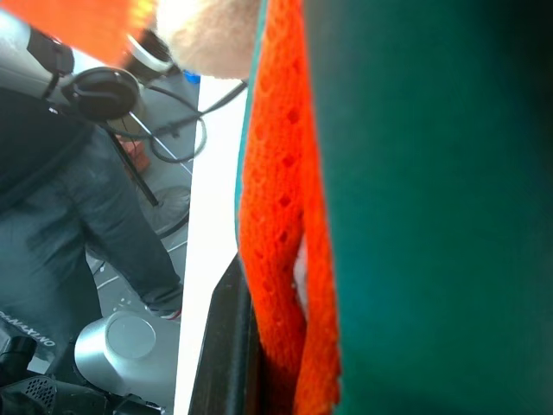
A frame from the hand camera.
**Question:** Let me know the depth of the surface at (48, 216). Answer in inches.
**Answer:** 23.5 inches

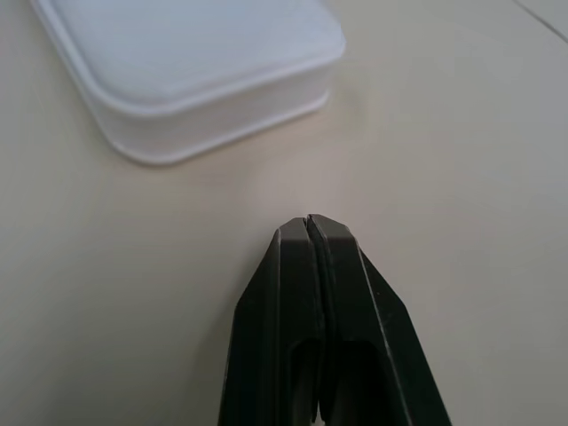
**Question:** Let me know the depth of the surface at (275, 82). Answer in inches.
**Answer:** 3.8 inches

